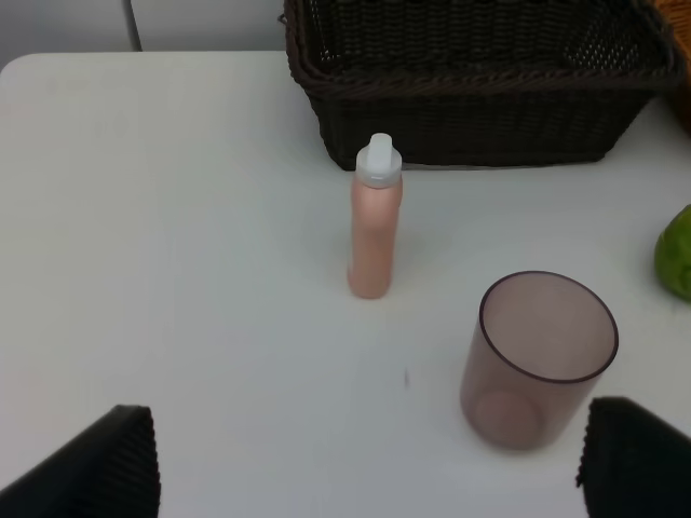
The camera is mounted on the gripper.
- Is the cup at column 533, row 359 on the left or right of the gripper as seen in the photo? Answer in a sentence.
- Aligning the TCP with the cup at column 533, row 359 requires a shift to the right.
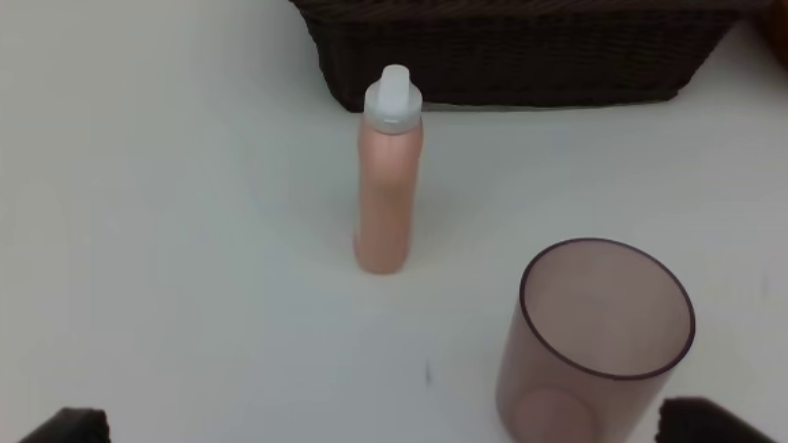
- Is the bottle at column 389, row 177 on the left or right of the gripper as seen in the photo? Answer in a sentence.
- Aligning the TCP with the bottle at column 389, row 177 requires a shift to the right.
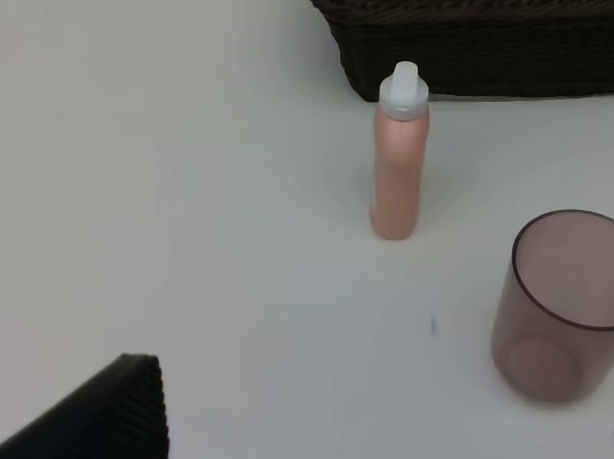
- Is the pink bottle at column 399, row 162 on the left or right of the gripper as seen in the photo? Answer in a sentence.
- Aligning the TCP with the pink bottle at column 399, row 162 requires a shift to the right.
